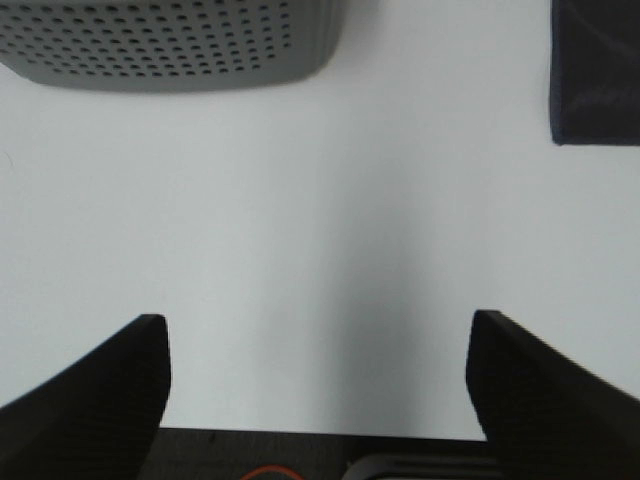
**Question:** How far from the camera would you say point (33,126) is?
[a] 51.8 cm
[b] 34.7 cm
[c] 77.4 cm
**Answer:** b

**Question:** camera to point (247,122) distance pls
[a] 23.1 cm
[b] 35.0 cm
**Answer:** b

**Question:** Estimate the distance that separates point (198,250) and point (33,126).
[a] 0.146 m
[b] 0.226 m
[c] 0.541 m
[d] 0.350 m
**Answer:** a

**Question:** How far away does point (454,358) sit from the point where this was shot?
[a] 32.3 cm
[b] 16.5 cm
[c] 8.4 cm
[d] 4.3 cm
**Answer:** a

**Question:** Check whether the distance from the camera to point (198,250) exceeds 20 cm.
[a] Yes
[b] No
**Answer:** a

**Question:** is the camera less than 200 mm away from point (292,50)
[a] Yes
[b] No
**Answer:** b

